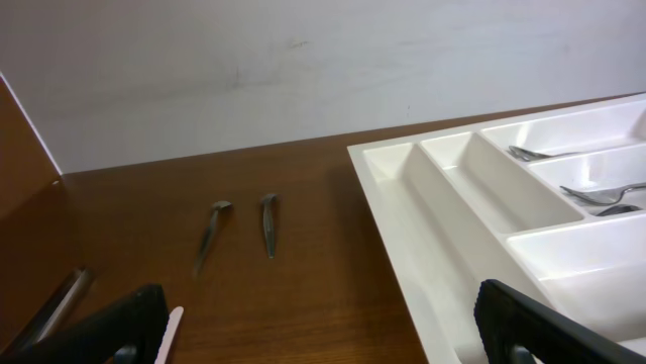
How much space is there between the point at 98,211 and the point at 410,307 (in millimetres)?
503

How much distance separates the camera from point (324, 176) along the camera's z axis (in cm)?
49.9

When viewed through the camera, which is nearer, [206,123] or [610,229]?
[610,229]

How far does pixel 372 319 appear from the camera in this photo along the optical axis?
27.9cm

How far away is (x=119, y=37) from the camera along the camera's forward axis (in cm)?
54.4

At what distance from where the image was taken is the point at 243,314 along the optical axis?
11.85 inches

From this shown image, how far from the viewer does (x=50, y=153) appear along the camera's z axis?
0.642 meters

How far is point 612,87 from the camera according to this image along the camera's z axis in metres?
0.595

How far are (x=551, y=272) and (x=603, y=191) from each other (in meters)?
0.155

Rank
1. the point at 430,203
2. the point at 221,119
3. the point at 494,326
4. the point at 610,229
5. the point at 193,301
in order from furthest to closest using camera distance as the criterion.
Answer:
the point at 221,119, the point at 430,203, the point at 193,301, the point at 610,229, the point at 494,326

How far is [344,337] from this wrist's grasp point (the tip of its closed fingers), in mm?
197

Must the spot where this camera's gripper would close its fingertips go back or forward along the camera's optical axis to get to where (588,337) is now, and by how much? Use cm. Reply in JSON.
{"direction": "back", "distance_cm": 3.4}

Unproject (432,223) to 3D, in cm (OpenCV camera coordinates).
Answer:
(12.4, 4.7, 37.6)

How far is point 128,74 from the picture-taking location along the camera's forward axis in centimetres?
57.2

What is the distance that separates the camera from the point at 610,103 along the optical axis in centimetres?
44.6

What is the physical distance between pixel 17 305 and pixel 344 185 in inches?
15.83

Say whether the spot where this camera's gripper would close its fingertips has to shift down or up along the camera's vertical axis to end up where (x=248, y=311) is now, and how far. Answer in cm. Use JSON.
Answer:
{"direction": "down", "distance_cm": 8.6}

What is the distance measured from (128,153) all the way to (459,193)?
612 millimetres

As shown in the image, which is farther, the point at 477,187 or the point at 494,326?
the point at 477,187

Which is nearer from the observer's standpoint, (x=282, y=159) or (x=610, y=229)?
(x=610, y=229)

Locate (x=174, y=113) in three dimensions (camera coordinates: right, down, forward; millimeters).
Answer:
(-280, -128, 607)

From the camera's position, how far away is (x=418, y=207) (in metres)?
0.406

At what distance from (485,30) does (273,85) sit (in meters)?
0.372

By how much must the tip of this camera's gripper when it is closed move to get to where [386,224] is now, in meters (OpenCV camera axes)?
(0.058, 0.005, 0.210)

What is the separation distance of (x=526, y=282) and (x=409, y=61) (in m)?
0.438

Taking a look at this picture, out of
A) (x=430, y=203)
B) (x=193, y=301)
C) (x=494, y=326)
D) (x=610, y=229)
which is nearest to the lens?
(x=494, y=326)

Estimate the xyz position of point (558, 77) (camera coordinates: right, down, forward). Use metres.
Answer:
(0.422, -0.190, 0.584)
